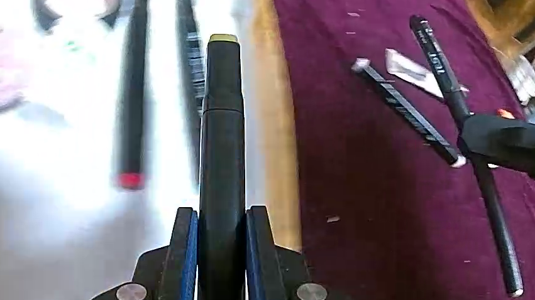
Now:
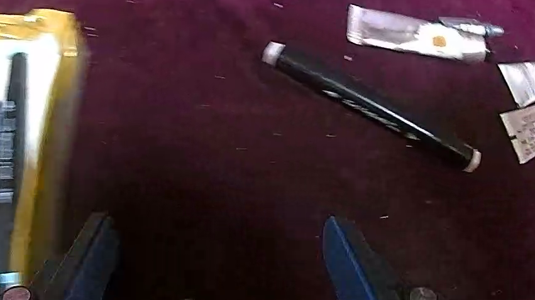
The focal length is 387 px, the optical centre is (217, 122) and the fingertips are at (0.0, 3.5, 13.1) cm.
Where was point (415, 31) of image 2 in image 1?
[424, 75]
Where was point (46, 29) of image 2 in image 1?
out of view
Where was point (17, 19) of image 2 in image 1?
out of view
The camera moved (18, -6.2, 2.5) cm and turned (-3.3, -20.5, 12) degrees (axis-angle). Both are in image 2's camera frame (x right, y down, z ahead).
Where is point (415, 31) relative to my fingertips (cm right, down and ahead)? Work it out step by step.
In image 1: (424, 75)
Lens distortion: too large to triangulate
Depth by eye ≈ 24.2 cm
Right of the camera ≈ 14.0 cm
Down from the camera ≈ -6.4 cm
Offset = (right, down, depth) - fingertips = (14.0, -6.4, 24.2) - (0.0, 3.5, 13.1) = (14.0, -9.9, 11.1) cm
Is that point where the fingertips would close? no
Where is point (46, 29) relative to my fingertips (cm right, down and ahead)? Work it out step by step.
In image 1: out of view, so can't triangulate
Depth by eye ≈ 20.9 cm
Right of the camera ≈ -10.2 cm
Down from the camera ≈ -5.5 cm
Offset = (right, down, depth) - fingertips = (-10.2, -5.5, 20.9) - (0.0, 3.5, 13.1) = (-10.2, -9.0, 7.8) cm
Is that point where the fingertips would close? no
